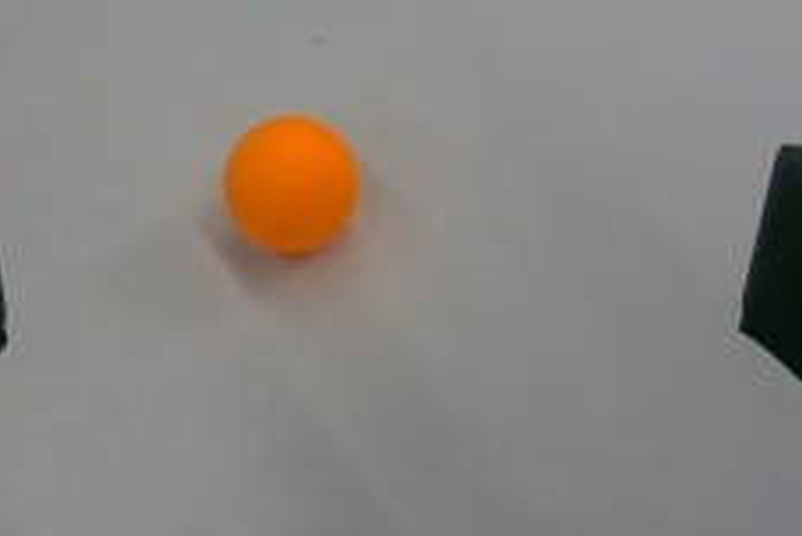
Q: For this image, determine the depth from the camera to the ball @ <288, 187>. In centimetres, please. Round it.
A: 21
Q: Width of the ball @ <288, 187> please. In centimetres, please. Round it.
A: 4
